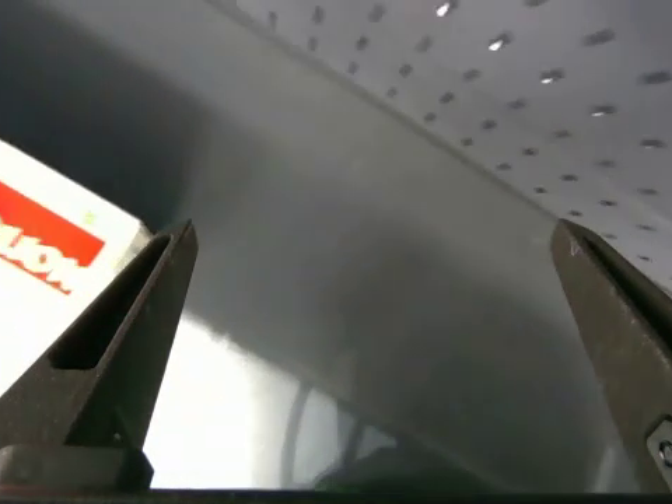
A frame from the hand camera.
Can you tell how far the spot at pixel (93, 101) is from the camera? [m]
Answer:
About 0.263 m.
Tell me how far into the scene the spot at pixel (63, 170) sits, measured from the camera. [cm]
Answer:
About 25.1 cm.
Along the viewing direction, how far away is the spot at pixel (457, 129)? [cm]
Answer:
About 27.0 cm.
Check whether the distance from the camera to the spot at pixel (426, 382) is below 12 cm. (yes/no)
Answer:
No.
